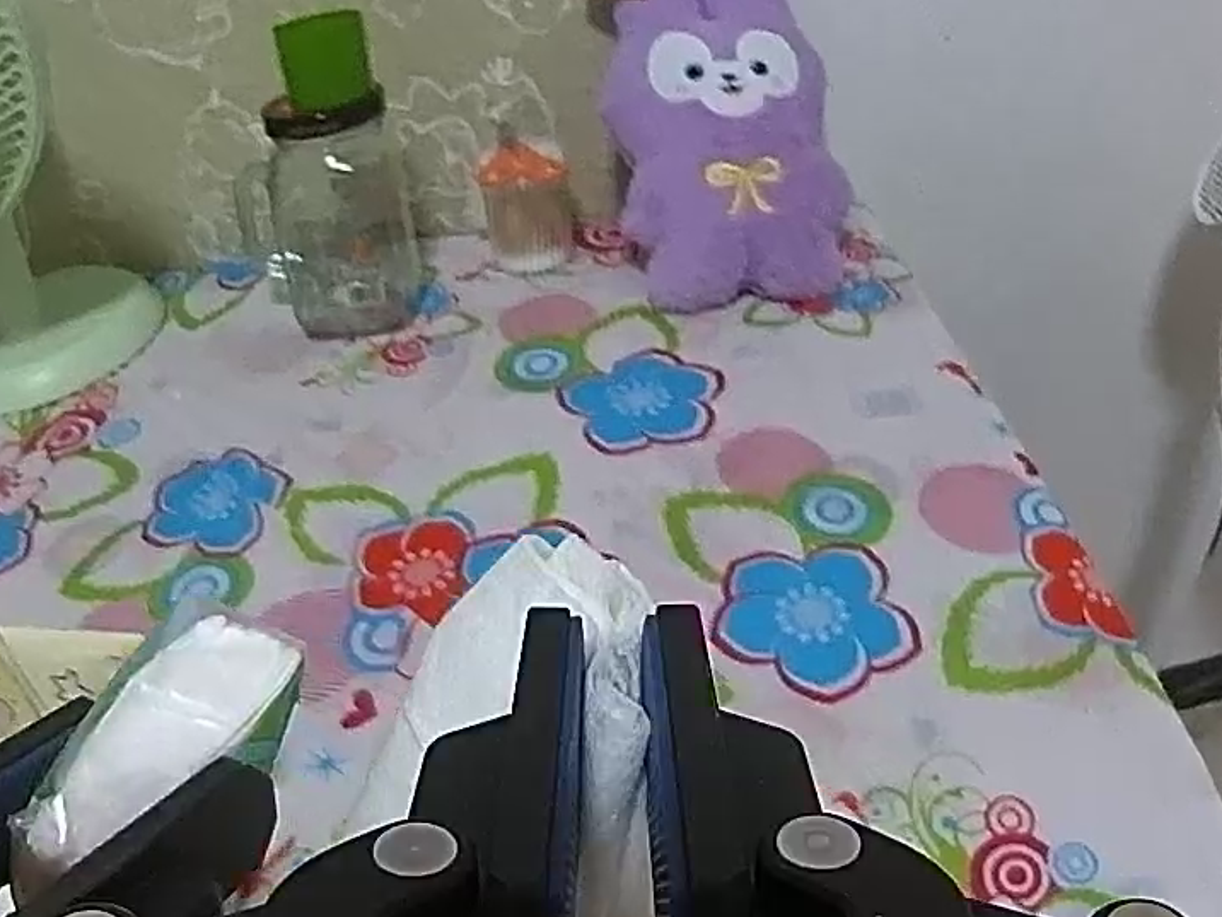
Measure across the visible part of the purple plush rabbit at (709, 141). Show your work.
Actual size ≈ 11.9 cm
Edge pixels: (627, 156), (822, 122)
Size in the image = sqrt((822 - 627)^2 + (156 - 122)^2) = 198 px
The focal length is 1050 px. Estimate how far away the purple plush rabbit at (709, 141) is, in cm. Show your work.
Distance from the camera = focal length * actual size / size in the image = 1050 * 11.9 / 198 = 63.1 cm
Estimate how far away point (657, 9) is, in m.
0.628
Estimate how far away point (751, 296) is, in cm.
62.1
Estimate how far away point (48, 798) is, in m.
0.122
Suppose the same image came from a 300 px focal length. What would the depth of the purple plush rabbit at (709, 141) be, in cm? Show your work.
Distance from the camera = focal length * actual size / size in the image = 300 * 11.9 / 198 = 18.0 cm
